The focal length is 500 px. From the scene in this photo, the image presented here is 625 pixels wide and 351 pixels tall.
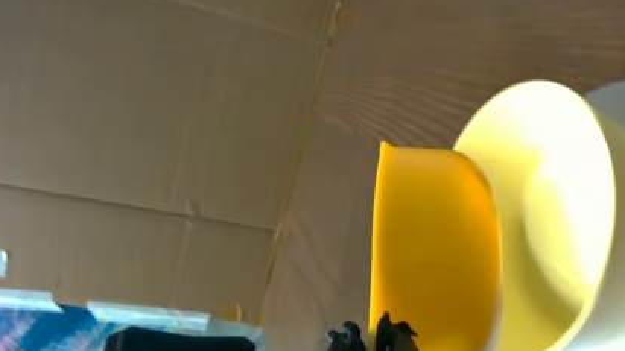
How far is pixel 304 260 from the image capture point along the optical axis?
79.6 cm

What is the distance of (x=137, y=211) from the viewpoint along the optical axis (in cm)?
96.2

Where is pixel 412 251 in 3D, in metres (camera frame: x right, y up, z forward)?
(0.023, -0.017, 0.110)

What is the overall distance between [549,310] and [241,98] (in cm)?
79.4

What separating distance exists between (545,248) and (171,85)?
2.623ft

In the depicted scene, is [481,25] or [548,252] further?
[481,25]

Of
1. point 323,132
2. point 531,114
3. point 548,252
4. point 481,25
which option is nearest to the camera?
point 531,114

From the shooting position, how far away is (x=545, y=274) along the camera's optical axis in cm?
22.9

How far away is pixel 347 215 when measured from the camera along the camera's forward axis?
644 mm

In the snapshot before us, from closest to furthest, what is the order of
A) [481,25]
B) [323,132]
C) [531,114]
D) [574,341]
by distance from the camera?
1. [574,341]
2. [531,114]
3. [481,25]
4. [323,132]

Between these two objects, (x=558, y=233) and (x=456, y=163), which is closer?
(x=456, y=163)

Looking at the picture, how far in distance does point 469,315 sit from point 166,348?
24.0 centimetres

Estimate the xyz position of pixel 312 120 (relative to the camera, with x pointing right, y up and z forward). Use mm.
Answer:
(2, 104, 954)

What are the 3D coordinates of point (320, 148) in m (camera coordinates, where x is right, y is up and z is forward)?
(0.015, 0.046, 0.844)

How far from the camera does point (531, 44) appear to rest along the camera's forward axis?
0.34 metres

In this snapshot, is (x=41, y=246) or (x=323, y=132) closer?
(x=323, y=132)

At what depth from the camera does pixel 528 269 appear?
23.8 centimetres

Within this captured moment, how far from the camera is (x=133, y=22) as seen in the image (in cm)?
88.0

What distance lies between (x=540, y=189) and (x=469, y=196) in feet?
0.47

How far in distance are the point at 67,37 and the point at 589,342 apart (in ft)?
3.00

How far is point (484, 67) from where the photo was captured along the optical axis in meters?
0.39

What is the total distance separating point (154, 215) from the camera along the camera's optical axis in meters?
0.97

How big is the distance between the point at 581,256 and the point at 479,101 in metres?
0.21
